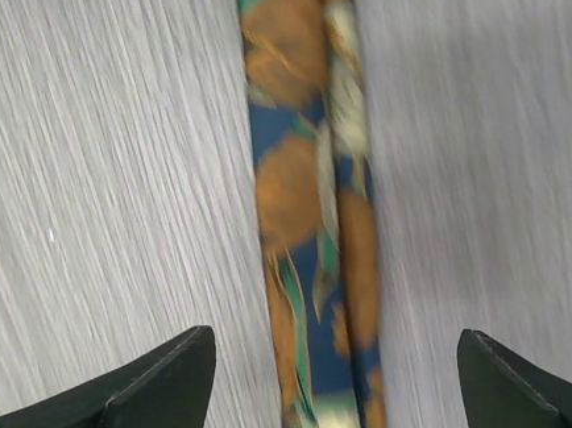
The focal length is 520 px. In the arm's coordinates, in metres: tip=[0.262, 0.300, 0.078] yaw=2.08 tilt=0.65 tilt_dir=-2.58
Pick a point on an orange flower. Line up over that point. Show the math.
Orange flower: pixel (284, 24)
Going straight down, the gripper lands at: (340, 299)
Offset right in the picture ~ -0.020 m
Offset up in the picture ~ 0.096 m
Picture right, in the arm's axes = (cos(yaw), sin(yaw)) = (cos(2.08), sin(2.08)) = (-0.487, 0.873)
Picture up, in the arm's axes = (-sin(yaw), cos(yaw)) = (-0.873, -0.487)
Move = offset right * picture right + offset up * picture up = -0.020 * (-0.487, 0.873) + 0.096 * (-0.873, -0.487) = (-0.074, -0.064) m
Target = tip + move = (0.262, 0.300) + (-0.074, -0.064) = (0.188, 0.236) m
Distance to move = sqrt((-0.074)**2 + (-0.064)**2) = 0.098 m
Lined up already (within 0.02 m)? 0.098 >= 0.02, so no
